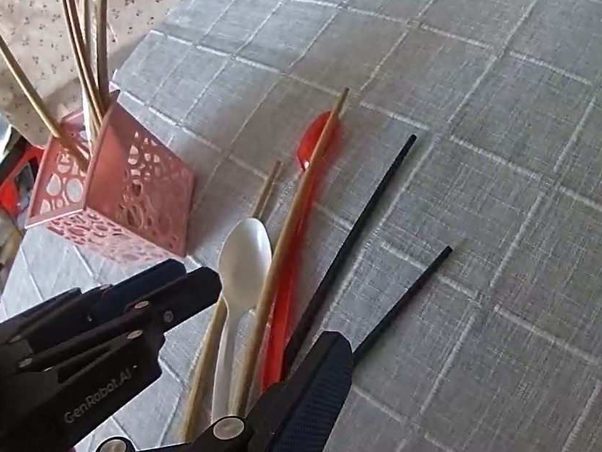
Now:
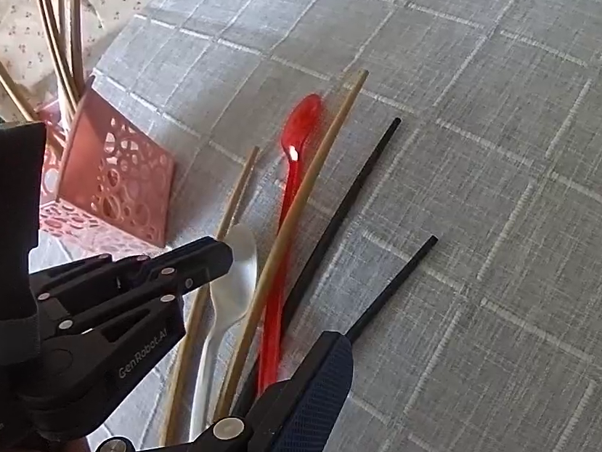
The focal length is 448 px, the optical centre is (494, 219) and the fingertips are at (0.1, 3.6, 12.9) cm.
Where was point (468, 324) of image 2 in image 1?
[481, 328]
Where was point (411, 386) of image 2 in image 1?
[427, 388]
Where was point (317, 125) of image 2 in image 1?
[335, 140]
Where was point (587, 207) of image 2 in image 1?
[593, 218]
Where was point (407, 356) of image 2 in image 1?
[423, 359]
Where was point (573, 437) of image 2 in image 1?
[581, 434]
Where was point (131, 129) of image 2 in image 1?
[154, 142]
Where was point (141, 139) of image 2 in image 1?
[163, 152]
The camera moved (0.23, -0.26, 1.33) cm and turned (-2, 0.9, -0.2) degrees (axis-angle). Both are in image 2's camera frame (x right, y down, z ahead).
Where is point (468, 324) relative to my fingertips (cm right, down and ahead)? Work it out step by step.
In image 1: (481, 328)
Lens distortion: small
Without the rotation = (481, 328) rotated by (2, -0.9, 0.2) degrees = (474, 312)
Disparity in y = 312 - 324 = -12 px
Pixels from centre = 312 - 219 = 93 px
Depth = (focal length × move down - pixels from centre × move ahead) / disparity = (448 × (-0.26) - 93 × 1.33) / (-12) = (-116.48 - 123.69) / (-12) = -240.17 / (-12) = 20.0 cm
Right of the camera = (x - centre x) × depth / focal length = (468 - 494) × 20.0 / 448 = -1.2 cm
Down from the camera = (y - centre y) × depth / focal length = (324 - 219) × 20.0 / 448 = 4.7 cm
Offset = (right, down, depth) - fingertips = (-1.2, 4.7, 20.0) - (0.1, 3.6, 12.9) = (-1.3, 1.1, 7.1) cm
Is that point where the fingertips would close? no
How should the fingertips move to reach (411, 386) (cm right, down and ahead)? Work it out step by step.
In image 1: (427, 388)
Lens distortion: too large to triangulate
Depth by eye ≈ 19.5 cm
Right of the camera ≈ -3.9 cm
Down from the camera ≈ 7.8 cm
Offset = (right, down, depth) - fingertips = (-3.9, 7.8, 19.5) - (0.1, 3.6, 12.9) = (-4.0, 4.2, 6.6) cm
Is that point where the fingertips would close? no
